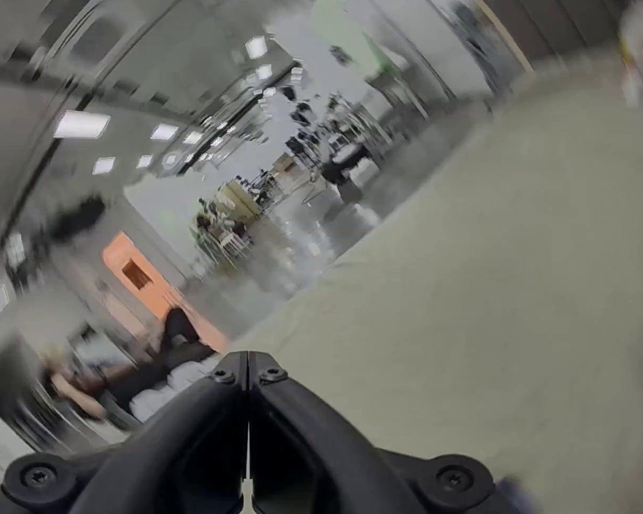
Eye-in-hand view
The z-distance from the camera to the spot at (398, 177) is two hundred seventy-five centimetres.
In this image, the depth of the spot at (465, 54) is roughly two hundred eleven centimetres.
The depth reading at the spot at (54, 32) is one hundred forty-five centimetres.
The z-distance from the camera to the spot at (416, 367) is forty-five centimetres.
